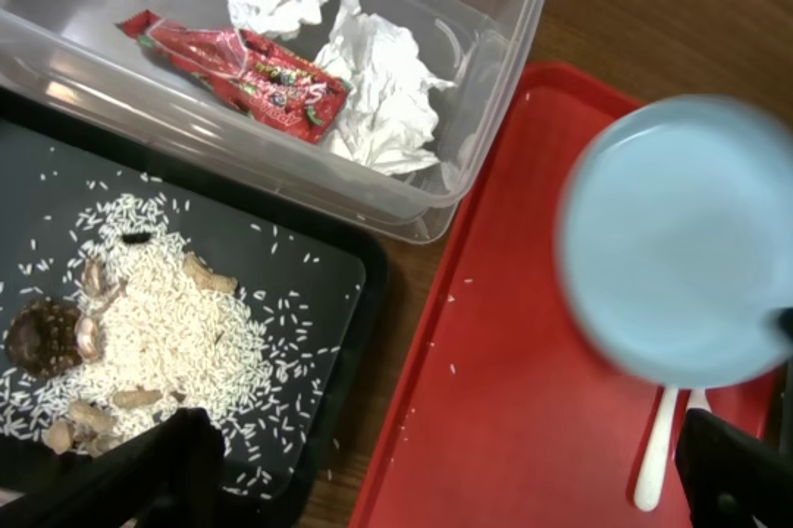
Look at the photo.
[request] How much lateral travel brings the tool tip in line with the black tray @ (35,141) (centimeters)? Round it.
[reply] left: 25 centimeters
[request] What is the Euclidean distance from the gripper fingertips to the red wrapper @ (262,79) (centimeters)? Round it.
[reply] 28 centimeters
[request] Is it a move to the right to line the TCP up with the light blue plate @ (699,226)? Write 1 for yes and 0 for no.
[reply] 1
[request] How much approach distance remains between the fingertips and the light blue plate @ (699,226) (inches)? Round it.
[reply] 10 inches
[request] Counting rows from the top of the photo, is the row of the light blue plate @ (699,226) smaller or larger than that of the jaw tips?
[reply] smaller
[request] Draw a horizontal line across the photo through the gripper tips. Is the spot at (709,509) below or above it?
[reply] below
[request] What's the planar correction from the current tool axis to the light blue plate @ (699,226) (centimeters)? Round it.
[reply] right: 18 centimeters, down: 5 centimeters
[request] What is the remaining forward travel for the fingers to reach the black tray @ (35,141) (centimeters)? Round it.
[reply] 21 centimeters
